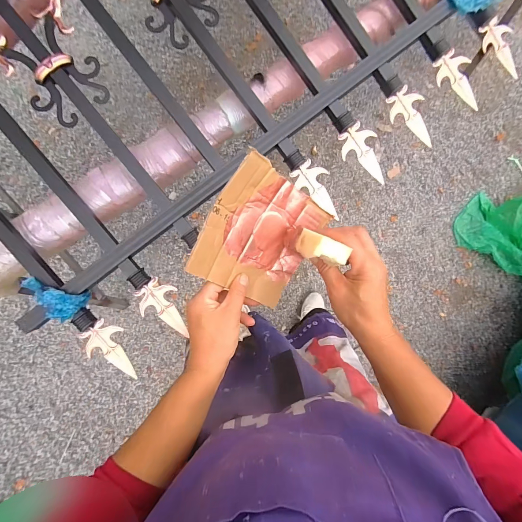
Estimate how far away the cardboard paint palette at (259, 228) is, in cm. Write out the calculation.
Edge pixels: (269, 159), (195, 276)
Actual size ≈ 17.4 cm
Apparent size = √((269 - 195)² + (276 - 159)²) = 138 px
Focal length ≈ 300 px
Distance = focal length · actual size / apparent size = 300 · 17.4 / 138 = 37.8 cm
